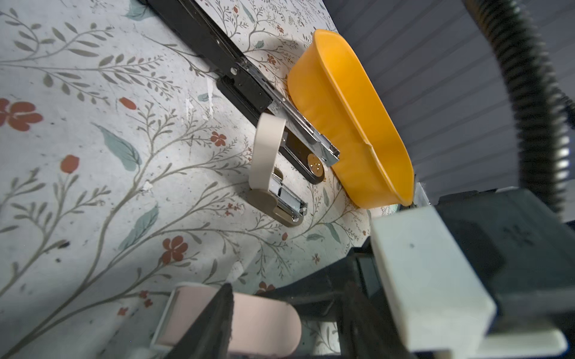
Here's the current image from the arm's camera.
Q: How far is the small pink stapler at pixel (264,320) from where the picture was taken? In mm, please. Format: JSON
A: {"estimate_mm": 104}
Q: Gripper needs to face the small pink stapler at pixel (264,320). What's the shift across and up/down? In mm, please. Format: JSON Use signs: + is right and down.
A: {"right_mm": -11, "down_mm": 20}
